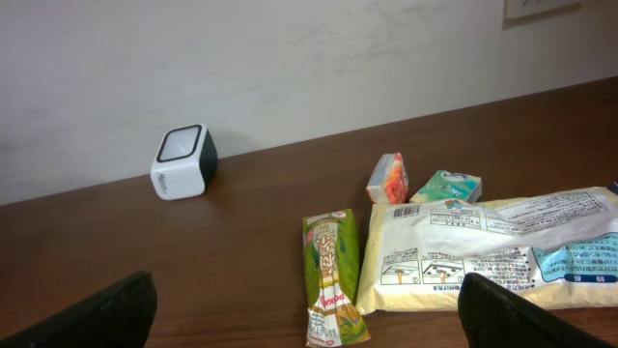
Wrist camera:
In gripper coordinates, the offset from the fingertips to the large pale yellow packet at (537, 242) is 7.0 inches to the right, 3.0 inches down and 4.9 inches forward.
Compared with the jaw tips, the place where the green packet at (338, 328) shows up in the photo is lower.
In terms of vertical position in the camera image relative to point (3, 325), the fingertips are further up.
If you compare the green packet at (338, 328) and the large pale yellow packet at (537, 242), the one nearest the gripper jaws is the green packet.
